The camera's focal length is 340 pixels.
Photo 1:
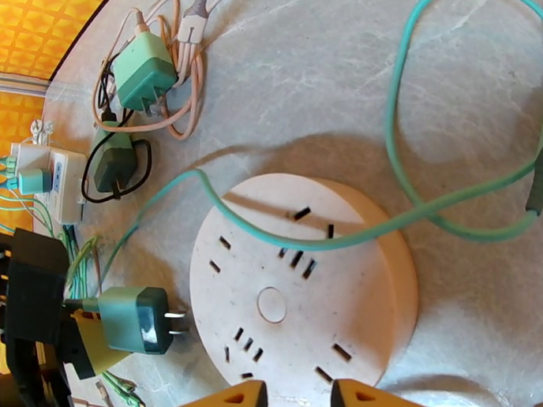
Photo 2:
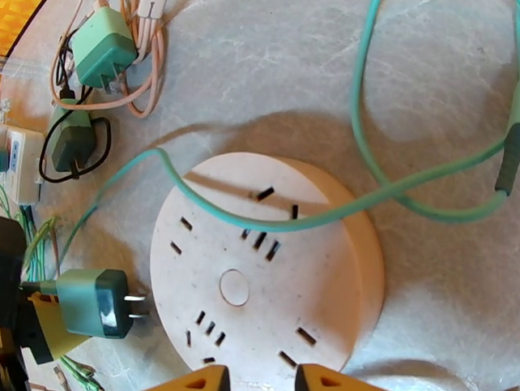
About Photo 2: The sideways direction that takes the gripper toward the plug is left.
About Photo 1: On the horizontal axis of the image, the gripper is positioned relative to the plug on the right.
